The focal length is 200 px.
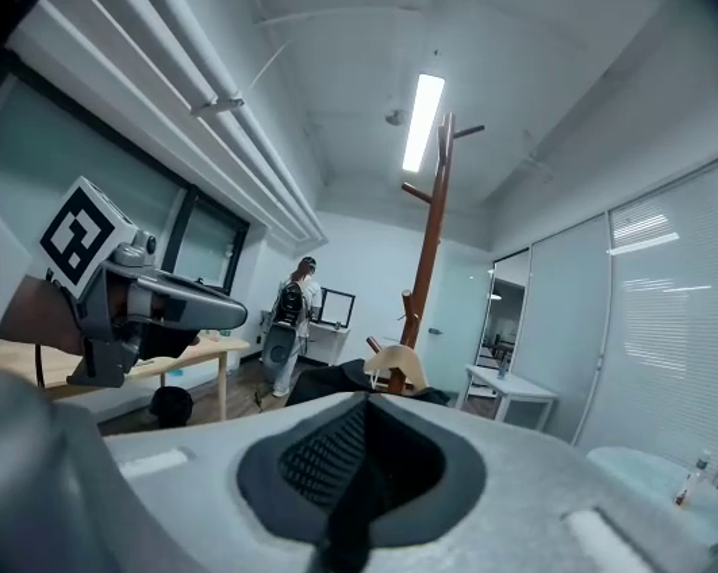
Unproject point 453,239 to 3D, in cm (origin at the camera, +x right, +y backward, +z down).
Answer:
(156.2, -316.8, -78.4)

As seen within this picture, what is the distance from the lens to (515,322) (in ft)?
10.245

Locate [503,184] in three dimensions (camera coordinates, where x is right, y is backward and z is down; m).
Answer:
(2.242, -2.617, -1.623)

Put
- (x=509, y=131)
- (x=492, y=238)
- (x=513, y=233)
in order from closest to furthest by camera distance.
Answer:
(x=509, y=131)
(x=513, y=233)
(x=492, y=238)

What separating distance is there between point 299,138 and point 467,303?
3420 millimetres

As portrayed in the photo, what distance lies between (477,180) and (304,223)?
268.3cm

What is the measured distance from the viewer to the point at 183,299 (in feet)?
0.437

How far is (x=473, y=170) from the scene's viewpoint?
100.94 inches

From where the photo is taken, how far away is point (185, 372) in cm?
157.3

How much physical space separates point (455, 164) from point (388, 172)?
1.041 m

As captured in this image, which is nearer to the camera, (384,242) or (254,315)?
(254,315)

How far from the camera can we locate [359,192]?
11.111ft

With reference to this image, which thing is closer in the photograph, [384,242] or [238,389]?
[238,389]

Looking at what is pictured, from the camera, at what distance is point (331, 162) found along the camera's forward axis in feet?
10.257

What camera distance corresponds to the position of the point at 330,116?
2.183 meters

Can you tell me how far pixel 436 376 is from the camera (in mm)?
2933

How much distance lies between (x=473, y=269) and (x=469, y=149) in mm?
1815

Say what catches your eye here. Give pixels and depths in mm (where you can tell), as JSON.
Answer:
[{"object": "hanger", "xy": [394, 362]}, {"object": "rack", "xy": [433, 225], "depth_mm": 432}]
